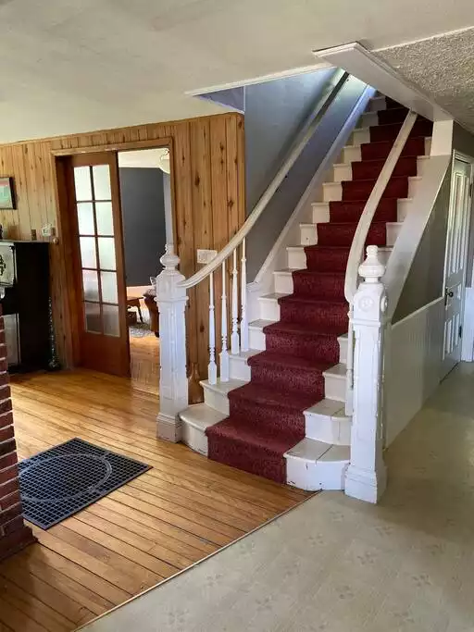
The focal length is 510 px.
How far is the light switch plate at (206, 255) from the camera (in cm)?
379.3
